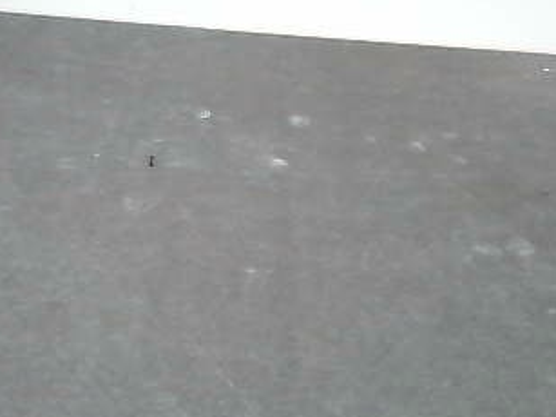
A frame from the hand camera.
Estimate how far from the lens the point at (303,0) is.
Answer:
70.7 cm
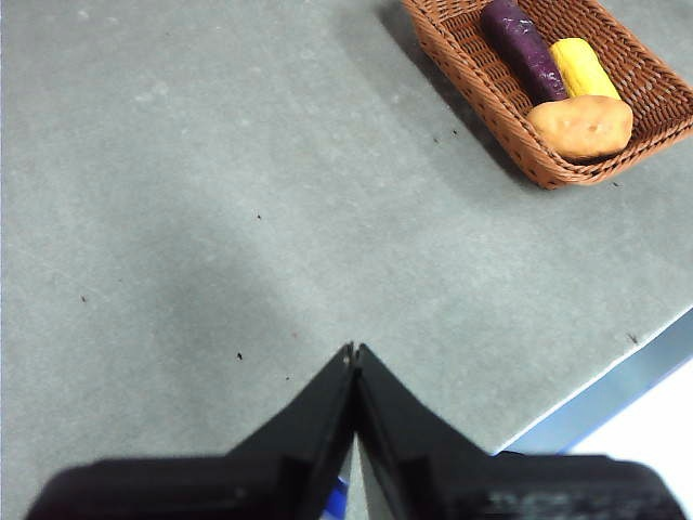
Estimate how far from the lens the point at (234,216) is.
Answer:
41.3 cm
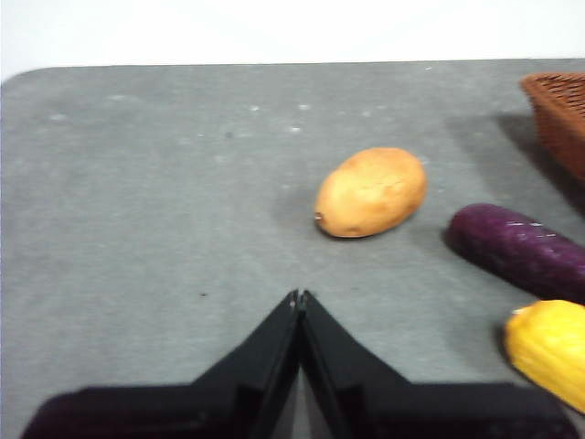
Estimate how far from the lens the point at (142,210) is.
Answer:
34.7 cm
